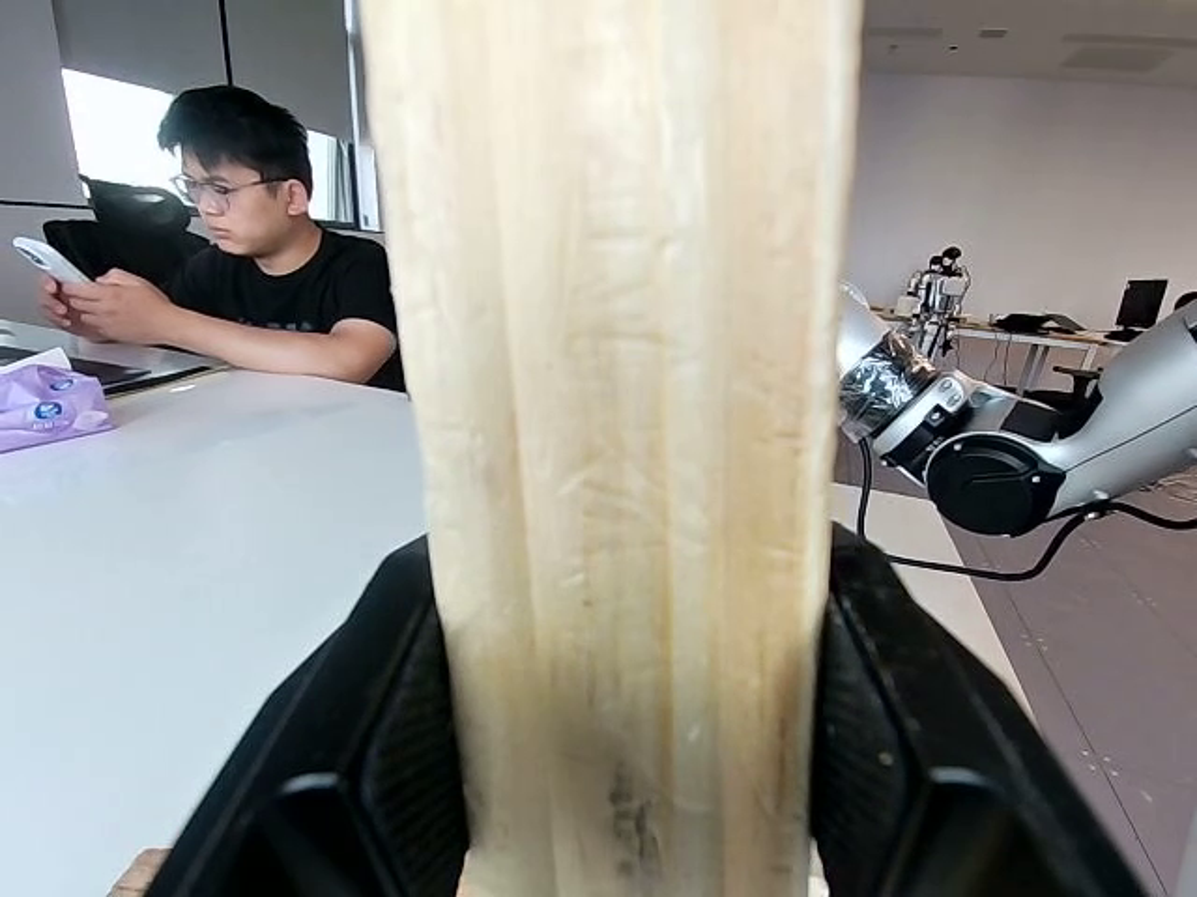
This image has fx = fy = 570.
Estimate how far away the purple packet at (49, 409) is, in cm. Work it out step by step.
Real span: about 8.1 cm
Edges: (40, 365), (56, 440)
Span in pixels = sqrt((56 - 40)^2 + (440 - 365)^2) = 77 px
Distance = focal length * real span / span in pixels = 570 * 8.1 / 77 = 60.0 cm
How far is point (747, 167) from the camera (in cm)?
5.3
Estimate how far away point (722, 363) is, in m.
0.057
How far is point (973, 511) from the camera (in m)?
0.330
